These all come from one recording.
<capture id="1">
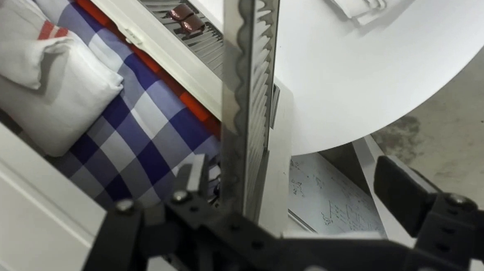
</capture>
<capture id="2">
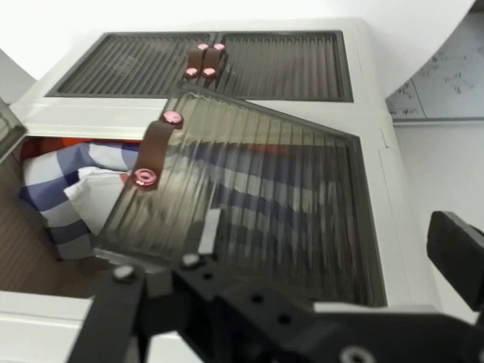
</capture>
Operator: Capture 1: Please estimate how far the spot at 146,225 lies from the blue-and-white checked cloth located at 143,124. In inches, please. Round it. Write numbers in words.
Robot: Eleven inches.
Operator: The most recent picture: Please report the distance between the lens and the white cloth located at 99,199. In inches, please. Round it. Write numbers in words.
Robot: Nineteen inches.
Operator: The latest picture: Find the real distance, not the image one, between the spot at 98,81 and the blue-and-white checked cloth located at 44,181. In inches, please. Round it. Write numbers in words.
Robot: Six inches.
